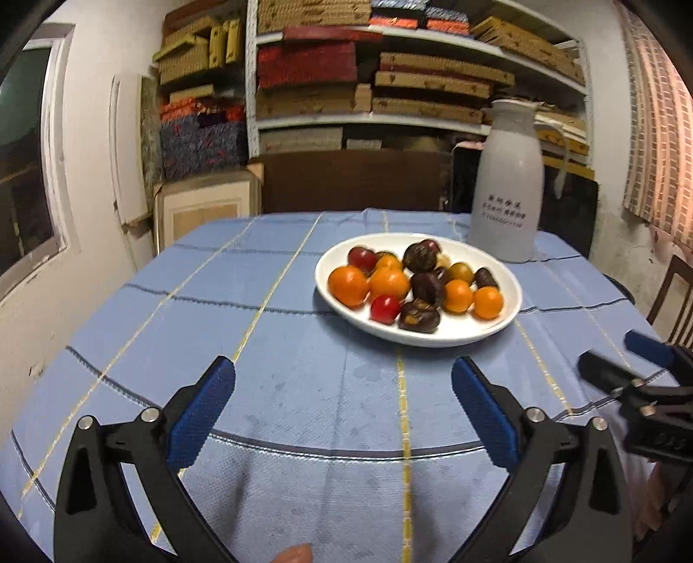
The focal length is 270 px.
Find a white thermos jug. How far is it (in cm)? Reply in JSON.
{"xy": [509, 192], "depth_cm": 36.7}
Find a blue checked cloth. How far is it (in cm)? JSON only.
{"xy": [299, 460], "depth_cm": 15.3}
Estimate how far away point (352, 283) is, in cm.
27.3
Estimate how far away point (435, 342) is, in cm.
21.0
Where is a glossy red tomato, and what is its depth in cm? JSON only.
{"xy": [386, 307], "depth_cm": 25.7}
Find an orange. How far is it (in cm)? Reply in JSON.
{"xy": [347, 282], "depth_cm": 27.3}
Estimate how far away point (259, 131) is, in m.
1.075
